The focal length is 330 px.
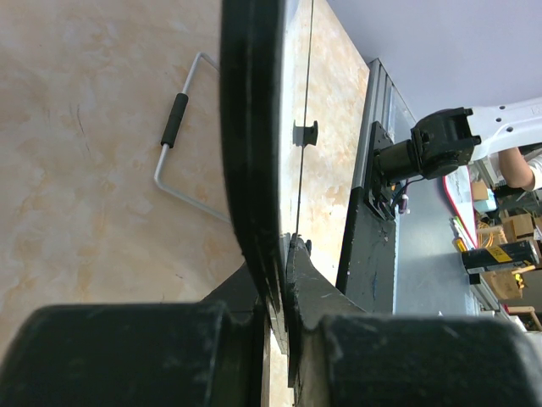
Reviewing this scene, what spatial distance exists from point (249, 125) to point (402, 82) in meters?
0.840

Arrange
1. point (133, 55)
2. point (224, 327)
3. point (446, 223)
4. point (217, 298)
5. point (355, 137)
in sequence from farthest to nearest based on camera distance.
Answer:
point (446, 223) → point (355, 137) → point (133, 55) → point (217, 298) → point (224, 327)

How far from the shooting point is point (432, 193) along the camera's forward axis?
0.773 meters

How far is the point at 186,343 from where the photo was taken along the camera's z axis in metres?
0.032

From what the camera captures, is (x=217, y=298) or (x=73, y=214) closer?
(x=217, y=298)

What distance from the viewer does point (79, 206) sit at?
20.6 centimetres

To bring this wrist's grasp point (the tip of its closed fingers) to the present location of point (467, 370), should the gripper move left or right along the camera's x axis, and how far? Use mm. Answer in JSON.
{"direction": "right", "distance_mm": 16}

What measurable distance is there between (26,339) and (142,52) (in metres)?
0.287

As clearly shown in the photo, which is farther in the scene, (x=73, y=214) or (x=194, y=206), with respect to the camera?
(x=194, y=206)

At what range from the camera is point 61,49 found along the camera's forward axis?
0.221 meters

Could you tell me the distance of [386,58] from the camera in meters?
0.741

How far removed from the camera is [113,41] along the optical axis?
0.252m

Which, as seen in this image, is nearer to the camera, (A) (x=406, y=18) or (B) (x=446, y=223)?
(A) (x=406, y=18)

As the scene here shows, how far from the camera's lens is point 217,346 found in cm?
3.6

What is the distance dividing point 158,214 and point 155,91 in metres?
0.103

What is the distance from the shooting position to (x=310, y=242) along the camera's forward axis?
377 millimetres

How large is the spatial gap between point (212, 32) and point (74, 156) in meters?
0.206

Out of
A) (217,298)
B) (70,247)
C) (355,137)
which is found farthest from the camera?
(355,137)

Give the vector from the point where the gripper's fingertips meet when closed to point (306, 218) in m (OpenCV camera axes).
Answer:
(0.035, -0.003, 0.235)

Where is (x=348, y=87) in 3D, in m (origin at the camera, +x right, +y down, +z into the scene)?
(0.127, -0.202, 0.573)

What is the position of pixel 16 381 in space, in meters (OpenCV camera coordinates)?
(-0.024, 0.016, 0.030)

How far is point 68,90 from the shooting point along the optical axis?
0.219 meters

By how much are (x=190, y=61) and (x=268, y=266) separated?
0.293 metres

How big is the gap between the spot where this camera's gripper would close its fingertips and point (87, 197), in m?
0.139

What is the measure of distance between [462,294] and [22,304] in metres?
0.829

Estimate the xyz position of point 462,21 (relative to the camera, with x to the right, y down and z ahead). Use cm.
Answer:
(37.2, -36.1, 64.8)

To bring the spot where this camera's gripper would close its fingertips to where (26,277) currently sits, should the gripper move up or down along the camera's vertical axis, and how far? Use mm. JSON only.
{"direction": "down", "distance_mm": 21}
